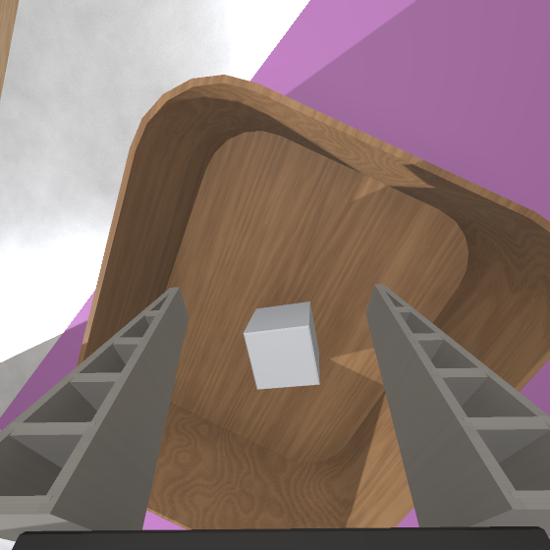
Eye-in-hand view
- Estimate, in the real 3D scene, the distance from the bin at (327, 250) to the block at (283, 347). Use inches. A rough figure will do.
- 3 inches
- Say whether point (284, 350) is located less than 16 inches from the camera that shot this.
- yes
- I'd like the distance from the camera to the bin at (327, 250). Use inches. A rough figure will do.
- 8 inches
- Could you estimate how far the block at (283, 347) is from the camera, in inches? A rough figure will do.
- 7 inches
